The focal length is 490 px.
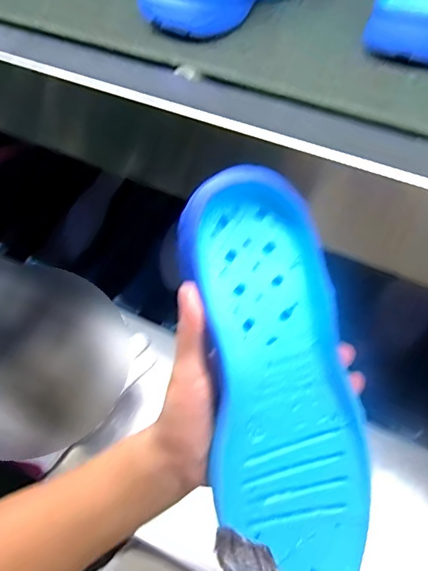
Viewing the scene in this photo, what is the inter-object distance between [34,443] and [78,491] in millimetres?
331

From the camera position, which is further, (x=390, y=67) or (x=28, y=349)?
(x=28, y=349)

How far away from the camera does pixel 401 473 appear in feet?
1.939

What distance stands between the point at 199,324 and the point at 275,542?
138 mm

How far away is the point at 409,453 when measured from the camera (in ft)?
1.946

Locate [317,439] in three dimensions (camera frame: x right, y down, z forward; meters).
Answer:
(0.064, 0.093, 0.302)

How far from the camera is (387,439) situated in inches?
23.48

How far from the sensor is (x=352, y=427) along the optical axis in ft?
0.984

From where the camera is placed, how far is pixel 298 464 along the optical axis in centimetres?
30.2

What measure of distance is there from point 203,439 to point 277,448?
0.045m

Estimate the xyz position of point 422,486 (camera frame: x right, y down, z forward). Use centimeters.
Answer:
(25.2, 24.0, 58.6)

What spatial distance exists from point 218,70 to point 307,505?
332 millimetres

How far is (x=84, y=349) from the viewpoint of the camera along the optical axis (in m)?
0.593

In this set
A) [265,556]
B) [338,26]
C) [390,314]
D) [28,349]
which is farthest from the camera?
[390,314]

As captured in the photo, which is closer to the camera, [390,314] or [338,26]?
[338,26]

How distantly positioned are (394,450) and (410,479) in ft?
0.120

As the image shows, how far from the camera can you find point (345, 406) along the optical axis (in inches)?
11.78

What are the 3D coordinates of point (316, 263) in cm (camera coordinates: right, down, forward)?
(6.2, -1.4, 28.9)

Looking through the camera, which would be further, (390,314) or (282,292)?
(390,314)

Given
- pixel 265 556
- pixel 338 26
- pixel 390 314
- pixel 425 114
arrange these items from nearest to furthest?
1. pixel 265 556
2. pixel 425 114
3. pixel 338 26
4. pixel 390 314

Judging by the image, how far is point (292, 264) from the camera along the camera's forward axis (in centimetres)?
29.8

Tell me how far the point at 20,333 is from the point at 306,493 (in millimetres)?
349

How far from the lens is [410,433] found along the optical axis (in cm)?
64.9
